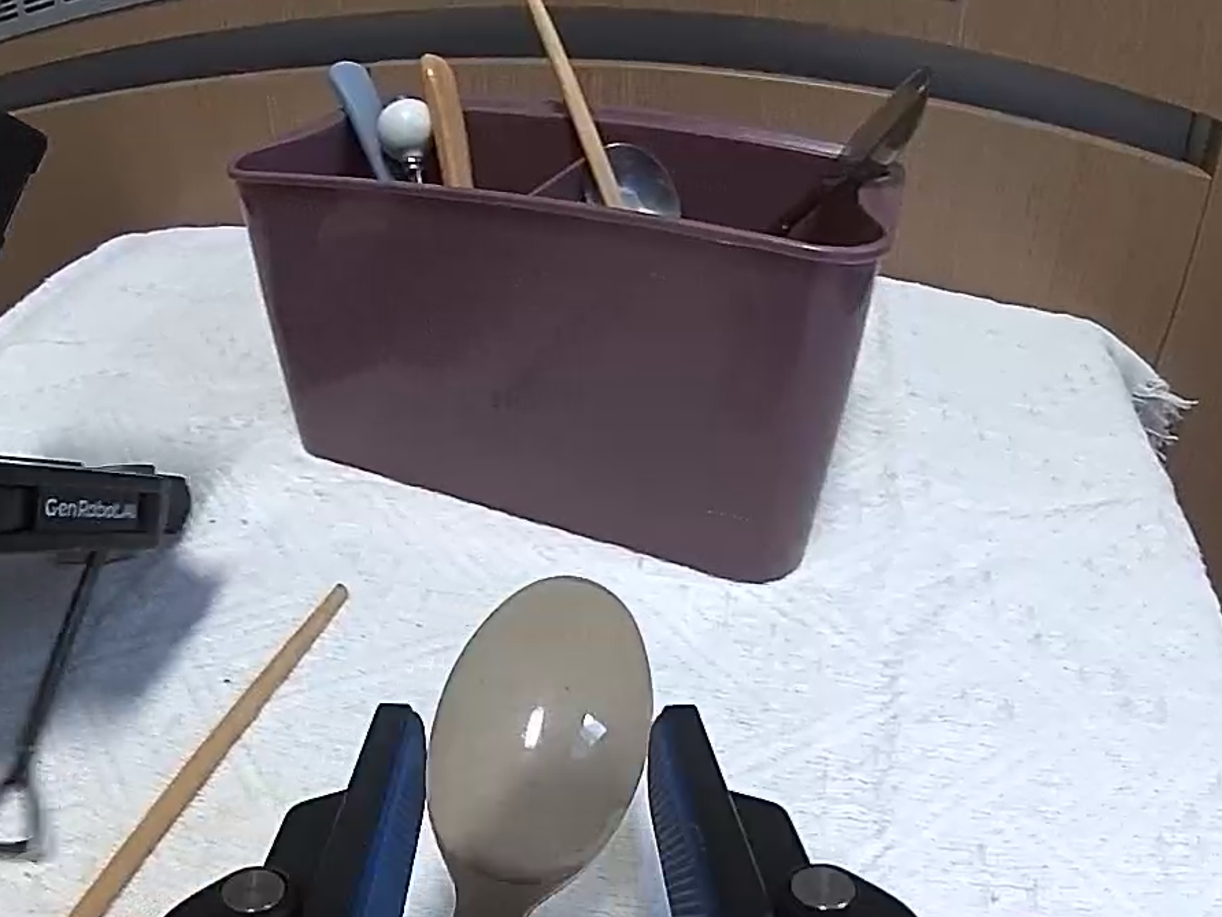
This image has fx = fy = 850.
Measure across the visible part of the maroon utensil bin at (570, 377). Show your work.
Real span ~ 11.2 cm
Edges: (480, 505), (575, 150)
Span in pixels = sqrt((575 - 480)**2 + (505 - 150)**2) = 367 px
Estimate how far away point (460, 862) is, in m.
0.12
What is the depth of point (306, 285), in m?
0.24
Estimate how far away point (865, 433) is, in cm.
28.6
